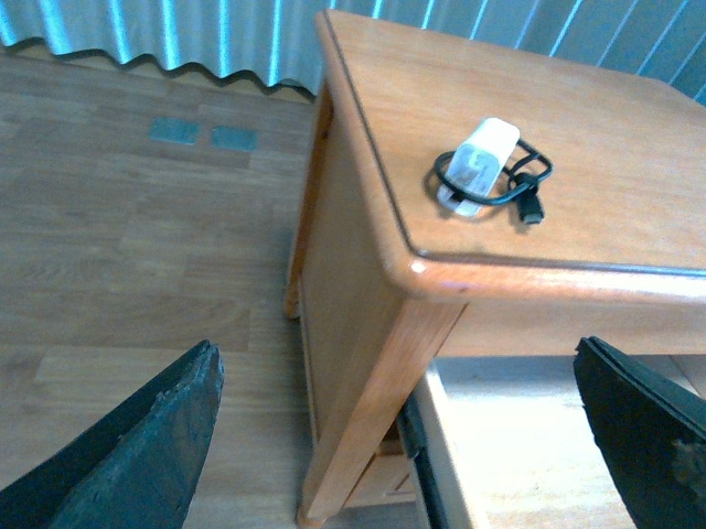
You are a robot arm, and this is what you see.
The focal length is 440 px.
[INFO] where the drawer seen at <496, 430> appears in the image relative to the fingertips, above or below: Below
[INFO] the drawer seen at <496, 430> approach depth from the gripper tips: 18.6 cm
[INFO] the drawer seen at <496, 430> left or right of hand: Right
